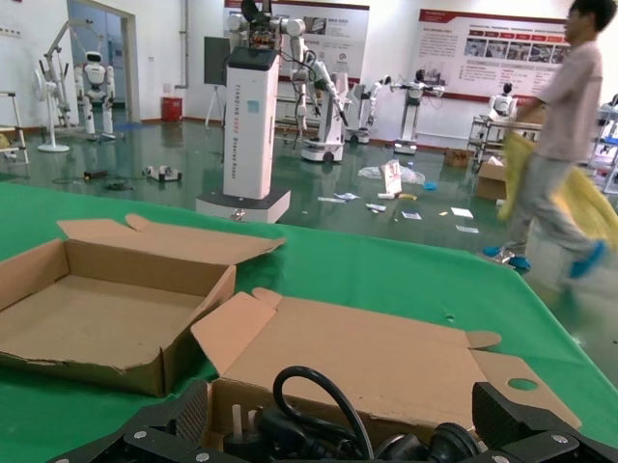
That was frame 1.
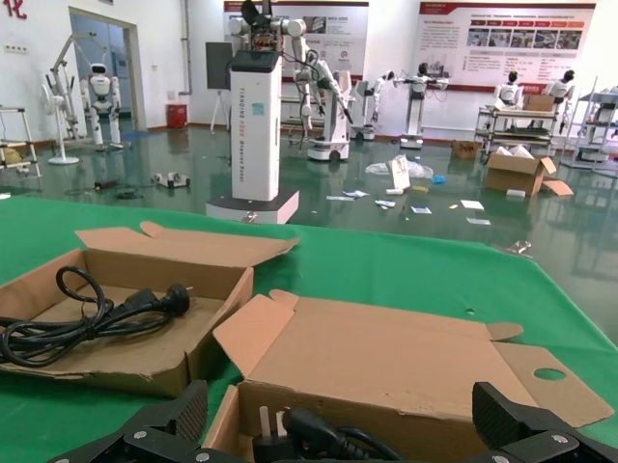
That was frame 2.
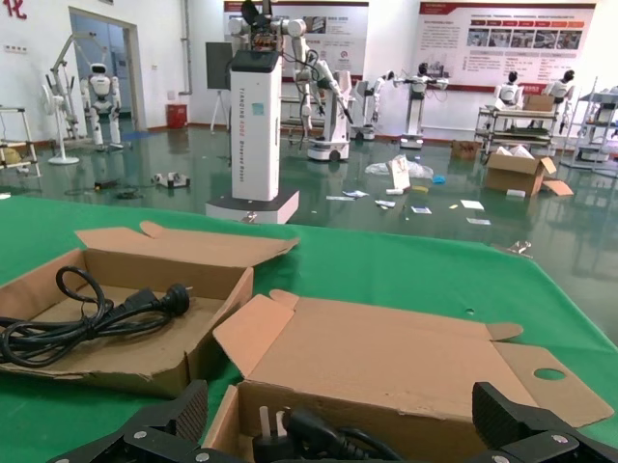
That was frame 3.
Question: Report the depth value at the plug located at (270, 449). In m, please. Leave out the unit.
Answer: 0.26

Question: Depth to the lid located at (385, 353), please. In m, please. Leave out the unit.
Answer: 0.36

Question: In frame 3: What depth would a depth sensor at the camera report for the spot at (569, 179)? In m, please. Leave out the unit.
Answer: 5.11

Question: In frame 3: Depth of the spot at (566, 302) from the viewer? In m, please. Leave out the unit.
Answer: 0.53

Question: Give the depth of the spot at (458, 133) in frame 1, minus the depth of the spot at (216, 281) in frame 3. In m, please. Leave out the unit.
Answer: 5.91

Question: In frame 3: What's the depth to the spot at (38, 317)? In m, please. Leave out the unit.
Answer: 0.45

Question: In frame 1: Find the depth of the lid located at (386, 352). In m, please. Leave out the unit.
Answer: 0.38

